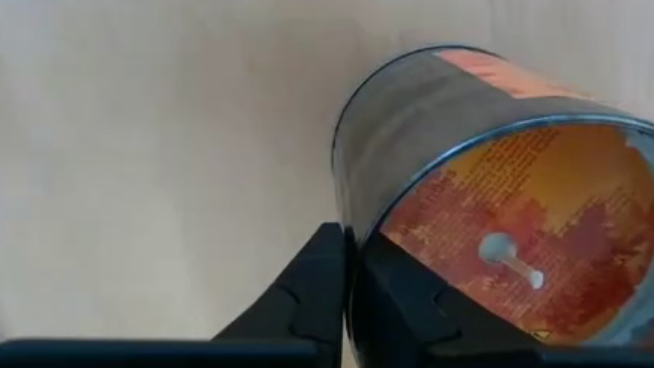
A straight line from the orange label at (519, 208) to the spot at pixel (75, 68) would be 0.16 meters long.
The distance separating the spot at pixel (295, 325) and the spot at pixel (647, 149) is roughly 0.10 meters.
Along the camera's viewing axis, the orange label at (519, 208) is 0.13 meters out.
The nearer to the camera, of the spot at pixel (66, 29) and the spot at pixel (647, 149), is the spot at pixel (647, 149).
